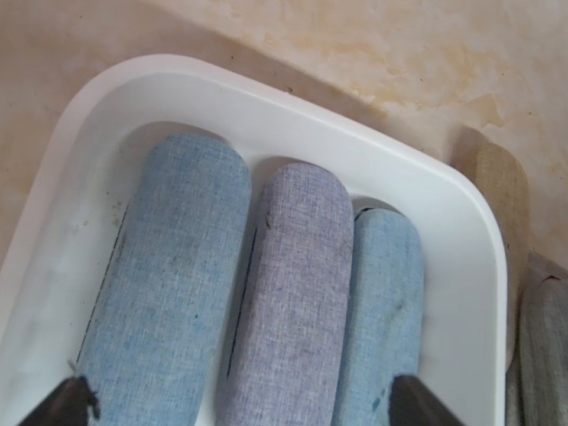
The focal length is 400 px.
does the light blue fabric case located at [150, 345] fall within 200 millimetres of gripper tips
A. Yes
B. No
A
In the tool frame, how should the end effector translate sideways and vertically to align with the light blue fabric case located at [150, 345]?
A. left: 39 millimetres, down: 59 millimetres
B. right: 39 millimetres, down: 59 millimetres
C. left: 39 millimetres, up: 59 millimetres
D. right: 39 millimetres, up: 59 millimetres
A
